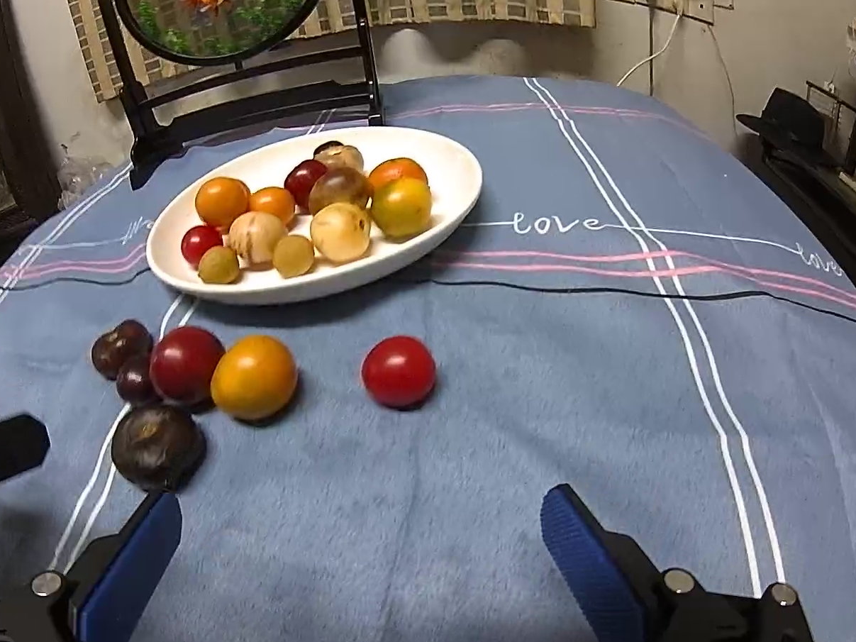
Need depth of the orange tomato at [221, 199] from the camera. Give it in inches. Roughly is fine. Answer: 11
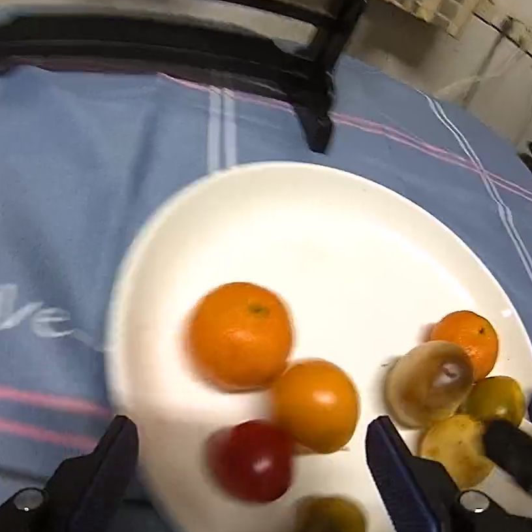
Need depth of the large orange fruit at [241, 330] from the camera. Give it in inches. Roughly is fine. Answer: 6
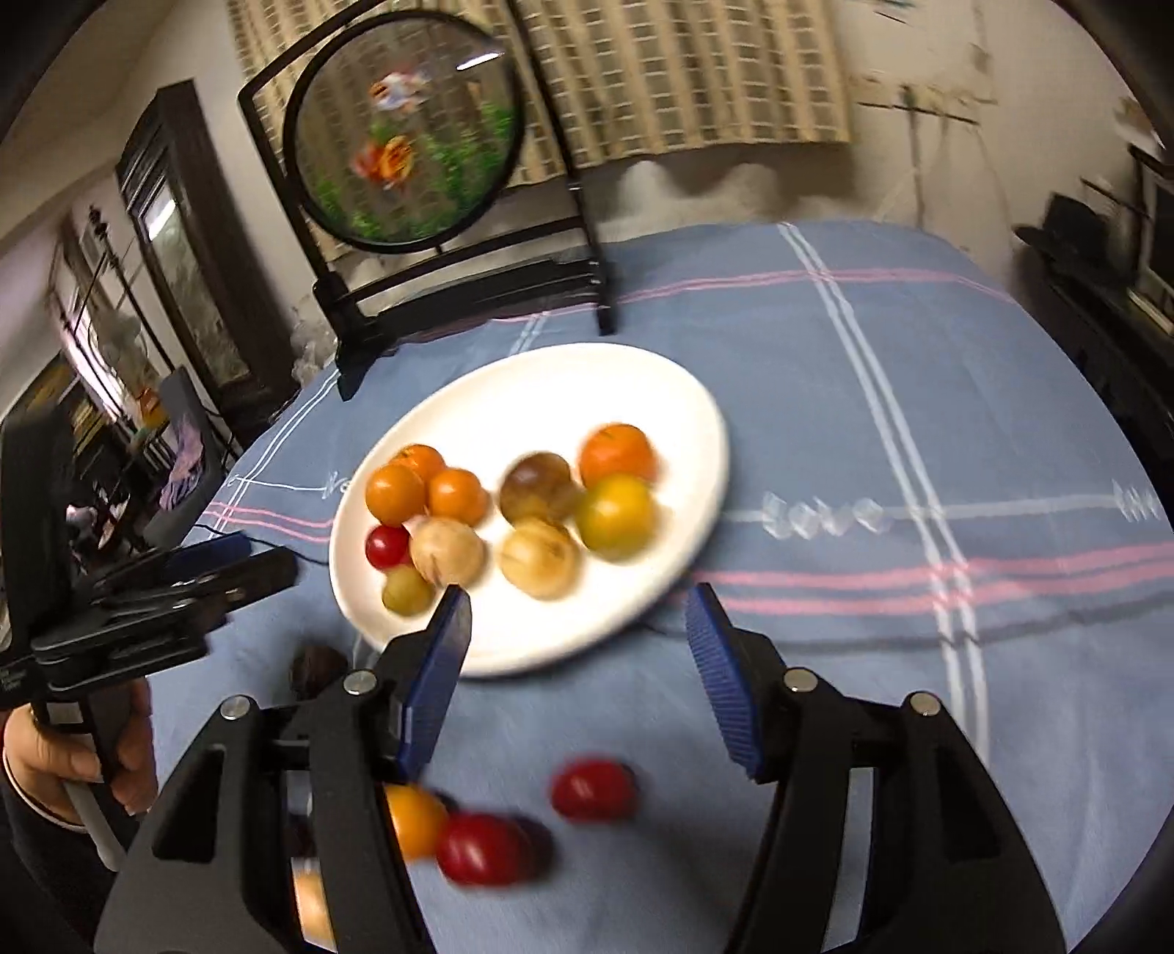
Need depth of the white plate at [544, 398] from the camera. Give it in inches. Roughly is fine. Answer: 13
